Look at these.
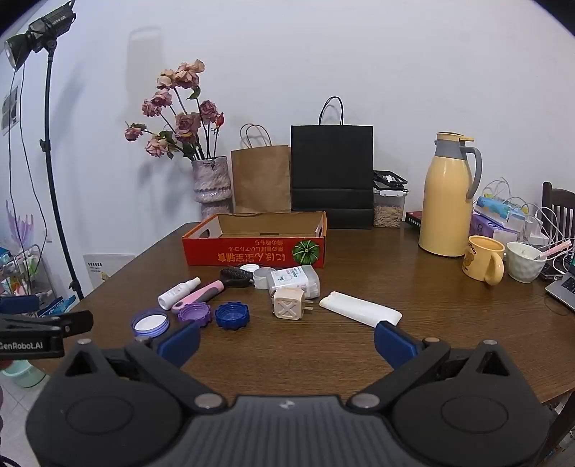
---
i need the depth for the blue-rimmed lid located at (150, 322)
It's roughly 39.6 centimetres from the lens.
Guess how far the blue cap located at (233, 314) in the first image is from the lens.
Roughly 40.3 centimetres.
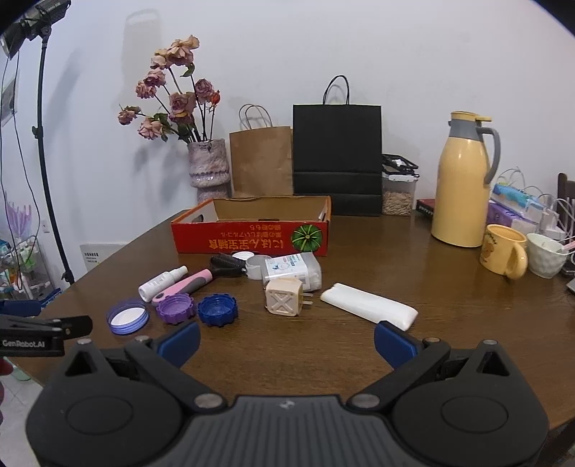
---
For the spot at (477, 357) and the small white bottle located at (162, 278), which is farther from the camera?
The small white bottle located at (162, 278) lies farther out.
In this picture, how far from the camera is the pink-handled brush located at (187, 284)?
The pink-handled brush located at (187, 284) sits about 39.3 centimetres away.
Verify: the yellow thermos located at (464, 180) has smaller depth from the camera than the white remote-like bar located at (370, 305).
No
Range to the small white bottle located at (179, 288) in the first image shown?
45.5 centimetres from the camera.
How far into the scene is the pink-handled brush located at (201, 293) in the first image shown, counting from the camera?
About 45.4 centimetres from the camera.
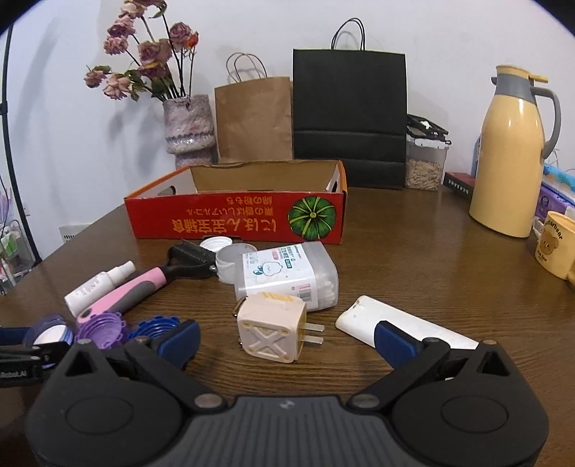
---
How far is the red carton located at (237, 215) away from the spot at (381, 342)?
They're about 26.1 centimetres apart.
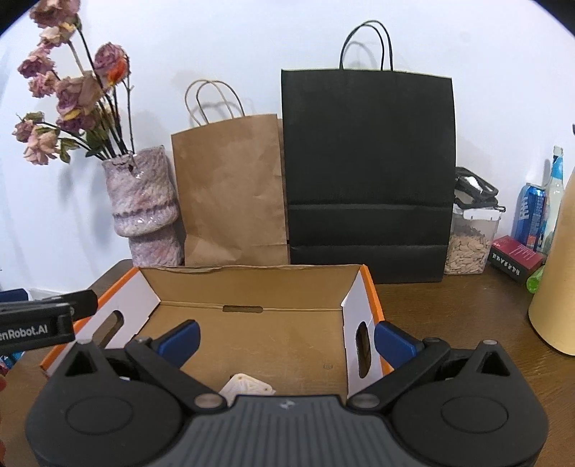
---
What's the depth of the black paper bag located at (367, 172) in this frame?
Maybe 34.4 centimetres.
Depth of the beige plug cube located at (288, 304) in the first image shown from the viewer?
The beige plug cube located at (288, 304) in the first image shown sits about 39.9 centimetres away.
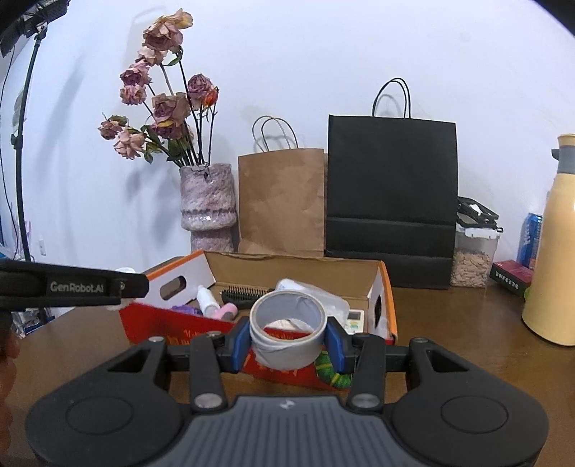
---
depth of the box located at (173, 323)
Estimated at 26.3 centimetres.
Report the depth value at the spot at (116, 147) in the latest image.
About 44.8 centimetres from the camera.
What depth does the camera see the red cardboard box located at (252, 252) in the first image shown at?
Roughly 57.4 centimetres.
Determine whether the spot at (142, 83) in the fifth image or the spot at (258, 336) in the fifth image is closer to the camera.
The spot at (258, 336) in the fifth image.
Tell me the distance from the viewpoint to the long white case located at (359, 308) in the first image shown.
Close to 39.7 centimetres.
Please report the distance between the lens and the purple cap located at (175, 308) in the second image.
Its depth is about 34.4 centimetres.
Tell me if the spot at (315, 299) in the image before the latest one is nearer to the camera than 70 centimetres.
Yes
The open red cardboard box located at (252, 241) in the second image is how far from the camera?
The depth is 51.1 centimetres.
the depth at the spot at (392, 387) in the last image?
Maybe 23.2 centimetres.
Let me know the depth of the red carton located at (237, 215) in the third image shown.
It's about 33.5 centimetres away.
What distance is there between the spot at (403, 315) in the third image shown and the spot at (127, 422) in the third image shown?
Straight line: 20.4 centimetres.
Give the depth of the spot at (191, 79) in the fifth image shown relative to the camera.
The camera is 40.6 centimetres from the spot at (191, 79) in the fifth image shown.
